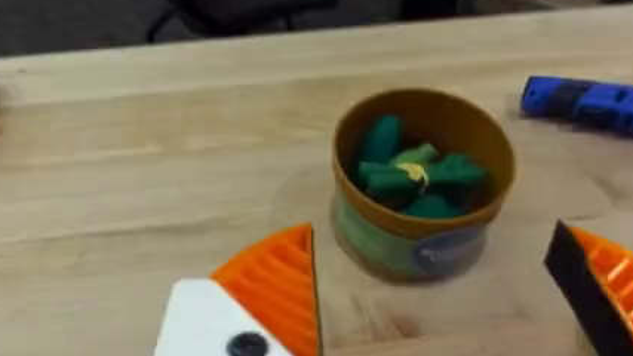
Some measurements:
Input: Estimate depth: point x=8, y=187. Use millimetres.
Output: Roughly 494 mm.
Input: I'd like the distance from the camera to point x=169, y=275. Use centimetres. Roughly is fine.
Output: 49 cm, roughly.
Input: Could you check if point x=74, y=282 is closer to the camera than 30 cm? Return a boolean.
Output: False
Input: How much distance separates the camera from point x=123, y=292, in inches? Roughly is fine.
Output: 19 in from the camera.
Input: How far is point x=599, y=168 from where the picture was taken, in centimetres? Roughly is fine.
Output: Point x=599, y=168 sits about 57 cm away.
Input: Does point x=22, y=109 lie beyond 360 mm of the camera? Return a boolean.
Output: True
